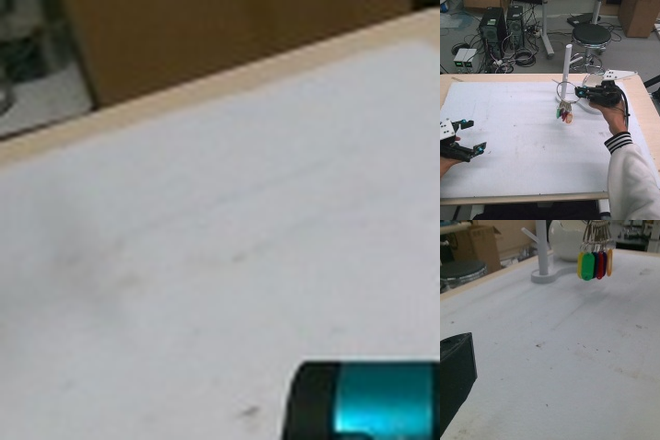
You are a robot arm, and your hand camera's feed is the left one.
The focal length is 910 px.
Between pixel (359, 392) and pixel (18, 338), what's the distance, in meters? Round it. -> It's about 0.38 meters.
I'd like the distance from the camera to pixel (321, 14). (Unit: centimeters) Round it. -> 205 centimeters.
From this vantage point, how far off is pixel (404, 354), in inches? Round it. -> Estimated at 15 inches.
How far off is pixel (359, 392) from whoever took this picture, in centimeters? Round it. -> Somewhere near 9 centimeters.
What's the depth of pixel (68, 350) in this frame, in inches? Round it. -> Looks like 17 inches.
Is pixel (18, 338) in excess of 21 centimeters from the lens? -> Yes
